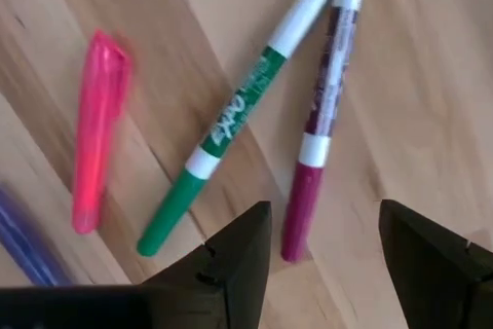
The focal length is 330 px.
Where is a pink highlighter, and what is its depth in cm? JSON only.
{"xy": [98, 125], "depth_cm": 13.4}
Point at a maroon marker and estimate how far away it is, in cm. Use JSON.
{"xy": [323, 116], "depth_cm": 13.3}
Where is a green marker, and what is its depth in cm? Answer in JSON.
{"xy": [232, 125], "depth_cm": 13.3}
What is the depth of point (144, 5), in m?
0.13
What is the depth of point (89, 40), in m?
0.13
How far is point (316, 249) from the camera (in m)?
0.16
